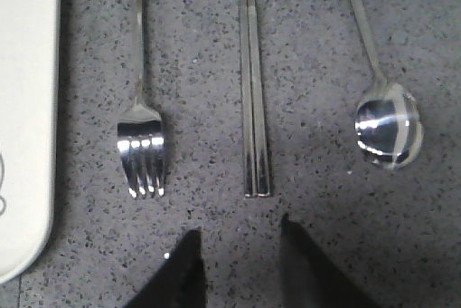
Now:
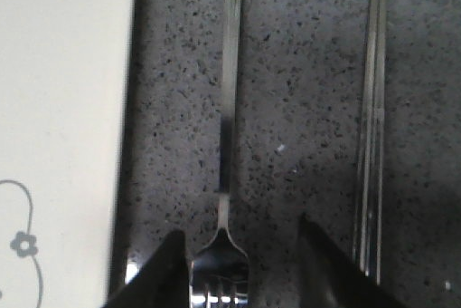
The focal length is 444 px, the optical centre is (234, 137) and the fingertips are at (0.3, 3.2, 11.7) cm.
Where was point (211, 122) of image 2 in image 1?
[128, 36]
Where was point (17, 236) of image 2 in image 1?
out of view
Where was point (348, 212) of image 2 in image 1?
[238, 84]
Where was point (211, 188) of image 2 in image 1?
[132, 82]
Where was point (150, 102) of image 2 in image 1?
[80, 28]
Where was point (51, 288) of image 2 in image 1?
[10, 167]
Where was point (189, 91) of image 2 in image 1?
[109, 17]
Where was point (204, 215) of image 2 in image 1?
[128, 101]
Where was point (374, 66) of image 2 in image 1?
out of view
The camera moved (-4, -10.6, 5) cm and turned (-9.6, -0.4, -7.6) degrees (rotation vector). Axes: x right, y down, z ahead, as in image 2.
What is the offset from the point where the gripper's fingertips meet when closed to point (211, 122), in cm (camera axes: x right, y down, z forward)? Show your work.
Match in image 1: (128, 36)
Lens distortion: small
Without the rotation = (128, 36) rotated by (9.6, 0.4, 7.6) degrees = (145, -60)
Shift in y = -60 - 122 = -182 px
Pixels from centre = -60 - 137 = -197 px
Depth = (focal length × move down - pixels from centre × move ahead) / shift = (444 × (-10.6) - (-197) × 5) / (-182) = (-4706.4 - (-985)) / (-182) = -3721.4 / (-182) = 20.4 cm
Right of the camera = (x - centre x) × depth / focal length = (211 - 234) × 20.4 / 444 = -1.1 cm
Down from the camera = (y - centre y) × depth / focal length = (122 - 137) × 20.4 / 444 = -0.7 cm
Offset = (right, down, depth) - fingertips = (-1.1, -0.7, 20.4) - (0.3, 3.2, 11.7) = (-1.4, -3.9, 8.7) cm
Is that point where the fingertips would close? no
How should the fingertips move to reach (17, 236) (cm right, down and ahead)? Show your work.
Match in image 1: out of view, so can't triangulate
Estimated depth ≈ 19.8 cm
Right of the camera = (x - centre x) × depth / focal length = (17 - 234) × 19.8 / 444 = -9.7 cm
Down from the camera = (y - centre y) × depth / focal length = (236 - 137) × 19.8 / 444 = 4.4 cm
Offset = (right, down, depth) - fingertips = (-9.7, 4.4, 19.8) - (0.3, 3.2, 11.7) = (-10.0, 1.2, 8.1) cm
Is that point where the fingertips would close? no
